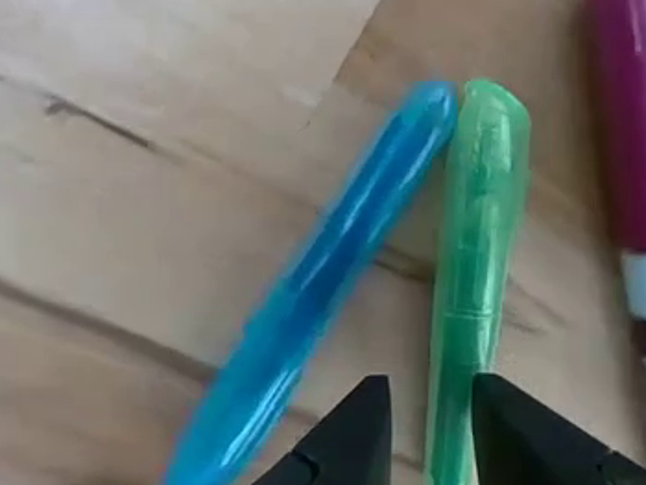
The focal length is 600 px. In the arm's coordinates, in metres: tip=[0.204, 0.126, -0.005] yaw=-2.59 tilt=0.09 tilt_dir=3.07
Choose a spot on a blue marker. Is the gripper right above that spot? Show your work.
Blue marker: at (316, 295)
Going straight down, the gripper lands at: (429, 377)
Gap right in the picture ≈ -0.021 m
Gap up in the picture ≈ 0.018 m
Picture right, in the arm's axes = (cos(yaw), sin(yaw)) = (cos(-2.59), sin(-2.59)) = (-0.852, -0.524)
Picture up, in the arm's axes = (-sin(yaw), cos(yaw)) = (0.524, -0.852)
Move = gap right * picture right + gap up * picture up = -0.021 * (-0.852, -0.524) + 0.018 * (0.524, -0.852) = (0.027, -0.004) m
New position = tip + move = (0.204, 0.126) + (0.027, -0.004) = (0.231, 0.122) m
Distance to move = sqrt(0.027^2 + (-0.004)^2) = 0.027 m
Lined up (within 0.02 m)? 0.027 >= 0.02, so no
